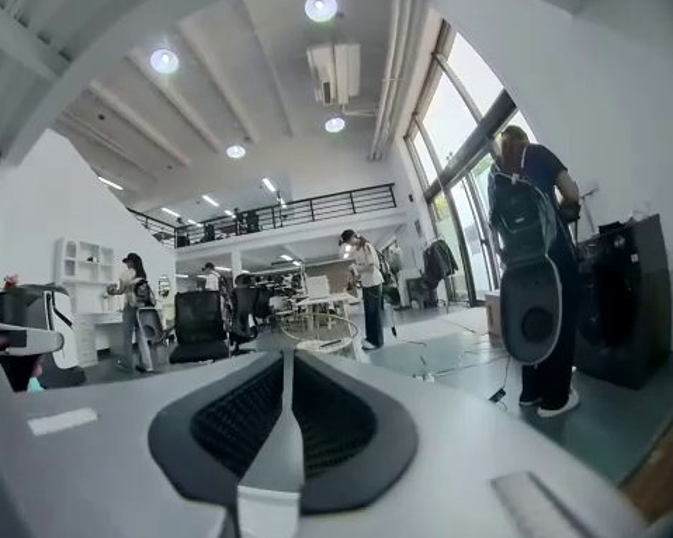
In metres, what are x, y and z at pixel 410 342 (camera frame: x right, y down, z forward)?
(0.938, 0.906, 2.626)

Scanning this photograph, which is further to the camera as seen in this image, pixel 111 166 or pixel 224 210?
pixel 224 210

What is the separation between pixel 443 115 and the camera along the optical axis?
324.3cm

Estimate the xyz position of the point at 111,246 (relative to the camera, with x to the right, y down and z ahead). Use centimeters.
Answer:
(-367.1, -27.5, 228.7)

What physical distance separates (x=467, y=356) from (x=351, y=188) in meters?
4.985

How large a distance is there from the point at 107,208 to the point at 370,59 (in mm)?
5970

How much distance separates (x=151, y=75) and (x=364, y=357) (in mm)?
6361

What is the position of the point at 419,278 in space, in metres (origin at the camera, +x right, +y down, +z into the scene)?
(1.909, 0.242, 4.909)

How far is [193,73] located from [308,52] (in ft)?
8.687

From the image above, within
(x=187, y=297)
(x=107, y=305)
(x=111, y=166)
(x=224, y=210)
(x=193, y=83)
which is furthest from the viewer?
(x=224, y=210)

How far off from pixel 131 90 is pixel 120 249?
382.3 centimetres

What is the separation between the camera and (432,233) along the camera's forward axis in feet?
15.242

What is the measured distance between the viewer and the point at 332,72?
3.170 m

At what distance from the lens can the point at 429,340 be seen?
2538 mm

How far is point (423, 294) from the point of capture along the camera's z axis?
187.88 inches

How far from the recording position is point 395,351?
2.385 m

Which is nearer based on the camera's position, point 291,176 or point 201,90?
point 201,90

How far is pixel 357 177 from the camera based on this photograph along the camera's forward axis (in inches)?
226.91

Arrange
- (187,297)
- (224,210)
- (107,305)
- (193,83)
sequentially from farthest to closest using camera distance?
(224,210) → (193,83) → (107,305) → (187,297)

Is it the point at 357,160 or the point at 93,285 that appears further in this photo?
the point at 357,160

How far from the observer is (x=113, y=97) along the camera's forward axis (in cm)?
212.6

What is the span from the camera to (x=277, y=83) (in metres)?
3.637

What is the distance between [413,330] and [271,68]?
5.659 m
